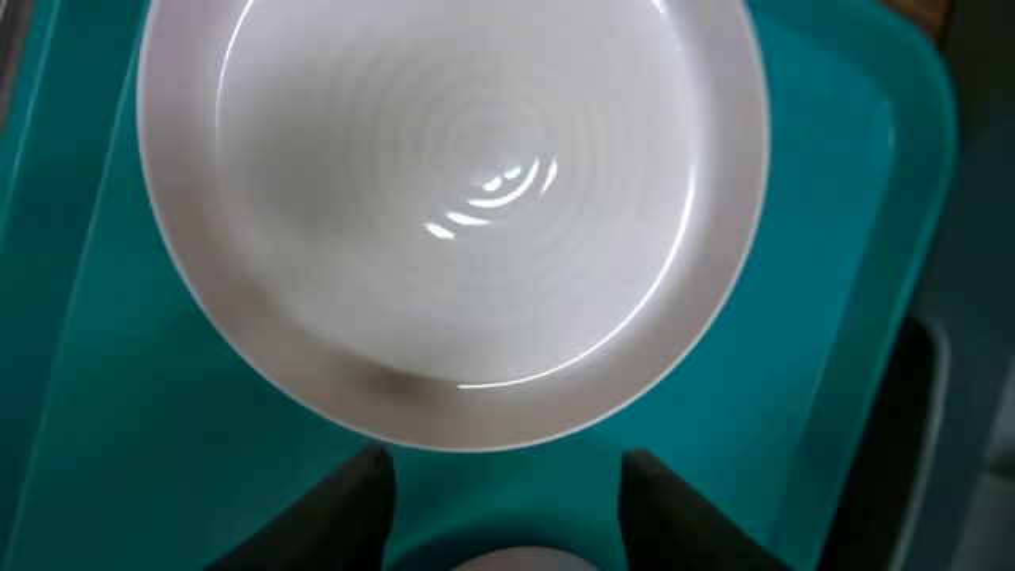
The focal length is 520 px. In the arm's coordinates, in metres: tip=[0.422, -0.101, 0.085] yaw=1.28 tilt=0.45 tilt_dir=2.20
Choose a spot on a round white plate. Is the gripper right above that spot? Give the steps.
Round white plate: at (455, 173)
Spot straight below the gripper: (436, 363)
Offset right in the image ≈ 0.006 m
Offset up in the image ≈ 0.063 m
Image right, in the arm's axes = (cos(yaw), sin(yaw)) = (cos(1.28), sin(1.28)) = (0.287, 0.958)
Image up, in the arm's axes = (-sin(yaw), cos(yaw)) = (-0.958, 0.287)
Move = offset right * image right + offset up * image up = 0.006 * (0.287, 0.958) + 0.063 * (-0.958, 0.287) = (-0.059, 0.024) m
Target = tip + move = (0.422, -0.101) + (-0.059, 0.024) = (0.363, -0.077) m
Distance to move = sqrt((-0.059)^2 + 0.024^2) = 0.064 m
Lined up (within 0.02 m)? 0.064 >= 0.02, so no
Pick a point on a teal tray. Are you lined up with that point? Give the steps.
Teal tray: at (160, 451)
Spot straight below the gripper: (436, 363)
Offset right in the image ≈ -0.086 m
Offset up in the image ≈ -0.024 m
Image right, in the arm's axes = (cos(yaw), sin(yaw)) = (cos(1.28), sin(1.28)) = (0.287, 0.958)
Image up, in the arm's axes = (-sin(yaw), cos(yaw)) = (-0.958, 0.287)
Move = offset right * image right + offset up * image up = -0.086 * (0.287, 0.958) + (-0.024) * (-0.958, 0.287) = (-0.002, -0.089) m
Target = tip + move = (0.422, -0.101) + (-0.002, -0.089) = (0.420, -0.190) m
Distance to move = sqrt((-0.002)^2 + (-0.089)^2) = 0.089 m
Lined up (within 0.02 m)? 0.089 >= 0.02, so no
